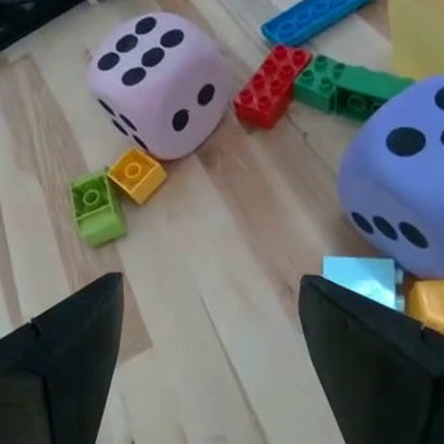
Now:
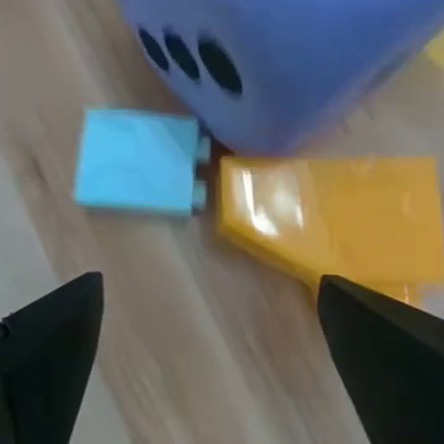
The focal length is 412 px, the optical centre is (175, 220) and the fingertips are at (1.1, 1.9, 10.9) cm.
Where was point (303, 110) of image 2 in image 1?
out of view
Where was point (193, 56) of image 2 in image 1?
[395, 229]
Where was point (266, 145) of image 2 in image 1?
[443, 272]
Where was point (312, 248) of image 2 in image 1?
out of view
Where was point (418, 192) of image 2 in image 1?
out of view
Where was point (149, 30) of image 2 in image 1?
[362, 214]
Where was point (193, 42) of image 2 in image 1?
[395, 223]
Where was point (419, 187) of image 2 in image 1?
out of view
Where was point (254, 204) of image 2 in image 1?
[441, 310]
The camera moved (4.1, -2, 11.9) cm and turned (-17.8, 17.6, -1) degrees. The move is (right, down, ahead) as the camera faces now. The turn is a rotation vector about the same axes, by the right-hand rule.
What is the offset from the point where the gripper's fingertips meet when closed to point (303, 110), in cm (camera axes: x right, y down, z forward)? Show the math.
In image 1: out of view, so can't triangulate
Depth ~ 9.6 cm
Right of the camera = (x - centre x) * depth / focal length = (303 - 175) * 9.6 / 412 = 3.0 cm
Down from the camera = (y - centre y) * depth / focal length = (110 - 220) * 9.6 / 412 = -2.6 cm
Offset = (right, down, depth) - fingertips = (3.0, -2.6, 9.6) - (1.1, 1.9, 10.9) = (1.9, -4.5, -1.3) cm
Is that point where the fingertips would close? no
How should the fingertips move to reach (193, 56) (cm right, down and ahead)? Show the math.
In image 1: (395, 229)
Lens distortion: small
Corrected for the turn = (395, 229) rotated by (17.8, -17.6, 1) degrees = (257, 105)
Parallax in x = 257 - 193 = 64 px
Pixels from centre = 257 - 175 = 82 px
Depth = (focal length * move right - pixels from centre * move ahead) / parallax = (412 * 4.1 - 82 * 11.9) / 64 = (1689.2 - 975.8) / 64 = 713.4 / 64 = 11.1 cm
Right of the camera = (x - centre x) * depth / focal length = (193 - 175) * 11.1 / 412 = 0.5 cm
Down from the camera = (y - centre y) * depth / focal length = (56 - 220) * 11.1 / 412 = -4.4 cm
Offset = (right, down, depth) - fingertips = (0.5, -4.4, 11.1) - (1.1, 1.9, 10.9) = (-0.6, -6.3, 0.2) cm
Is that point where the fingertips would close? no
